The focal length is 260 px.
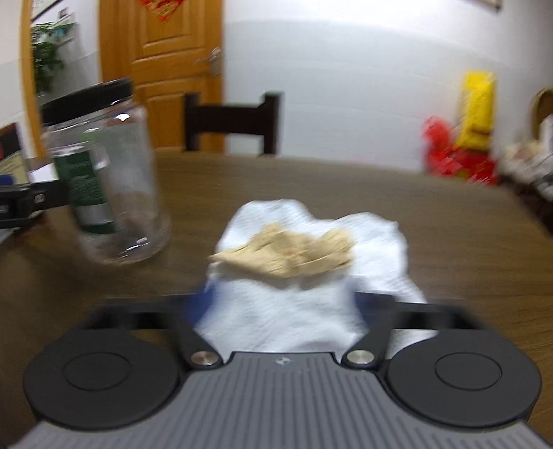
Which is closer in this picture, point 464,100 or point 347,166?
point 347,166

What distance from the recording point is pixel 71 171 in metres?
0.160

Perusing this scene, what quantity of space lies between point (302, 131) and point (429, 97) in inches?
35.80

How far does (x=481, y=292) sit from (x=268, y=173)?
0.316m

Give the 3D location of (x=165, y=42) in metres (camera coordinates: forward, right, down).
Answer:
(1.329, -0.743, -1.189)

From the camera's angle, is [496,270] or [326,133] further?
[326,133]

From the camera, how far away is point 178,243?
0.254 meters

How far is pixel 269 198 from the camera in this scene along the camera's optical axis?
1.063 feet

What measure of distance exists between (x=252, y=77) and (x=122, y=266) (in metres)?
1.644

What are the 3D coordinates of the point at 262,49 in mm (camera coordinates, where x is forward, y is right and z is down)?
(1416, -96, -1105)

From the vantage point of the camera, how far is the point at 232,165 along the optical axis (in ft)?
1.339

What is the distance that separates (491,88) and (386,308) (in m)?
1.761

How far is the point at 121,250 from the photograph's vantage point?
212 mm

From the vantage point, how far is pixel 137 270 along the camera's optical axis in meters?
0.221

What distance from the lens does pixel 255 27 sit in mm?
1332

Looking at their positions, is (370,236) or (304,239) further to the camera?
(370,236)

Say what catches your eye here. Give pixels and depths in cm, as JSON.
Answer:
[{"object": "jar", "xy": [109, 192], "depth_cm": 17.8}, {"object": "white cloth", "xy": [288, 307], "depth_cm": 17.7}]

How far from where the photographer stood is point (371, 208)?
0.309m
